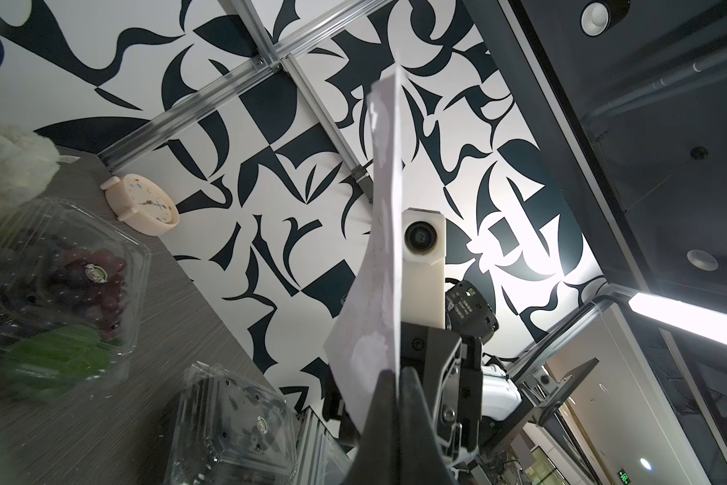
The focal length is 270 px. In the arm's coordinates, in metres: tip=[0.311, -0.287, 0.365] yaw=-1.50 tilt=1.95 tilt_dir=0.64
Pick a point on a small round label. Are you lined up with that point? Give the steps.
Small round label: pixel (96, 273)
Where the gripper would land if it went straight down: (373, 402)
Gap right in the image ≈ -0.251 m
Gap up in the image ≈ 0.218 m
Image right, in the arm's axes = (cos(yaw), sin(yaw)) = (cos(-1.50), sin(-1.50)) = (0.071, -0.997)
Image up, in the arm's axes = (-sin(yaw), cos(yaw)) = (0.997, 0.071)
Move = gap right × image right + gap up × image up = -0.251 × (0.071, -0.997) + 0.218 × (0.997, 0.071) = (0.200, 0.266) m
New position = tip + move = (0.311, -0.287) + (0.200, 0.266) = (0.511, -0.021) m
Length of the move = √(0.200² + 0.266²) = 0.333 m
Lined up (within 0.02 m)? 0.333 ≥ 0.02, so no
